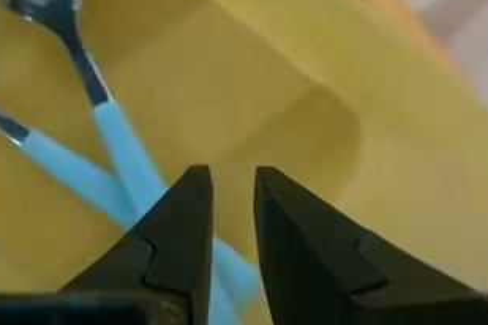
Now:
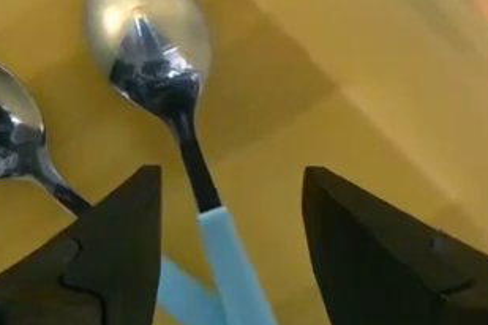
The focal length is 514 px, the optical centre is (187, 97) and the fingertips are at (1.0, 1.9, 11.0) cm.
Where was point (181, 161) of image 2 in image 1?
[74, 65]
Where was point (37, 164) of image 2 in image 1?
out of view
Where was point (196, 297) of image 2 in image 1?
[100, 182]
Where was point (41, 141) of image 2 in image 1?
out of view
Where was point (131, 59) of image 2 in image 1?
out of view
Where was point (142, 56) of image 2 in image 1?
out of view
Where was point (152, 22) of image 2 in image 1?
out of view
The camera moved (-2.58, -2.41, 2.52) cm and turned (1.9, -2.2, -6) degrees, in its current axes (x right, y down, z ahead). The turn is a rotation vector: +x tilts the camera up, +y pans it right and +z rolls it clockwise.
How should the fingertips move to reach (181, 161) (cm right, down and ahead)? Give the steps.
In image 1: (74, 65)
Lens distortion: small
With the camera's turn undone = (74, 65) rotated by (-1.9, 2.2, 6) degrees = (98, 72)
Shift in y = 72 - 161 = -89 px
Pixels from centre = 72 - 97 = -25 px
Depth = (focal length · move down - pixels from centre · move ahead) / shift = (514 · (-2.41) - (-25) · 2.52) / (-89) = (-1238.74 - (-63)) / (-89) = -1175.74 / (-89) = 13.2 cm
Right of the camera = (x - centre x) · depth / focal length = (181 - 187) · 13.2 / 514 = -0.2 cm
Down from the camera = (y - centre y) · depth / focal length = (161 - 97) · 13.2 / 514 = 1.6 cm
Offset = (right, down, depth) - fingertips = (-0.2, 1.6, 13.2) - (1.0, 1.9, 11.0) = (-1.2, -0.3, 2.2) cm
Would closing now pinch that exact spot? no
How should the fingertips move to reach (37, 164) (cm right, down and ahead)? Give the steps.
In image 1: out of view, so can't triangulate
Depth by eye ≈ 12.6 cm
Right of the camera = (x - centre x) · depth / focal length = (37 - 187) · 12.6 / 514 = -3.7 cm
Down from the camera = (y - centre y) · depth / focal length = (164 - 97) · 12.6 / 514 = 1.6 cm
Offset = (right, down, depth) - fingertips = (-3.7, 1.6, 12.6) - (1.0, 1.9, 11.0) = (-4.7, -0.3, 1.6) cm
Would closing now pinch that exact spot? no
